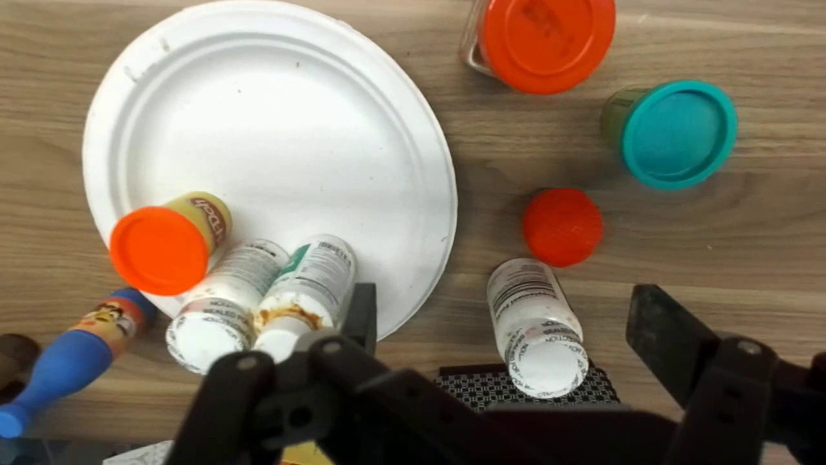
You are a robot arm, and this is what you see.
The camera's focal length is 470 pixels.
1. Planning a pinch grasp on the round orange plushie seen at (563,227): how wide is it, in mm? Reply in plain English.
The round orange plushie seen at (563,227) is roughly 44 millimetres across.
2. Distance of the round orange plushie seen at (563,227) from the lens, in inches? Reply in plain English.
The round orange plushie seen at (563,227) has a depth from the camera of 10.0 inches.
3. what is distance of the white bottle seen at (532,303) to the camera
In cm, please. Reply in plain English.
The distance between the lens and the white bottle seen at (532,303) is 24.9 centimetres.
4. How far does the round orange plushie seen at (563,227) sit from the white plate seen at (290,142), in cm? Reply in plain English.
Measured point to point, the white plate seen at (290,142) and the round orange plushie seen at (563,227) are 16.4 centimetres apart.
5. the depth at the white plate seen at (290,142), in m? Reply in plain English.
The distance from the camera to the white plate seen at (290,142) is 0.281 metres.
